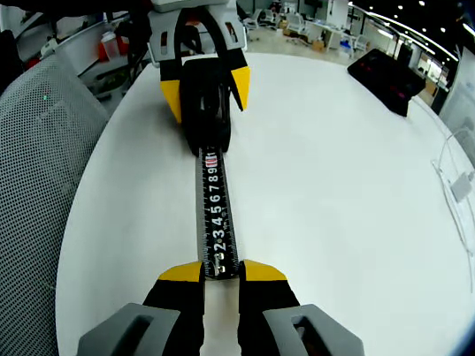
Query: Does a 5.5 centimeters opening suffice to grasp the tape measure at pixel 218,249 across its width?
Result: Yep.
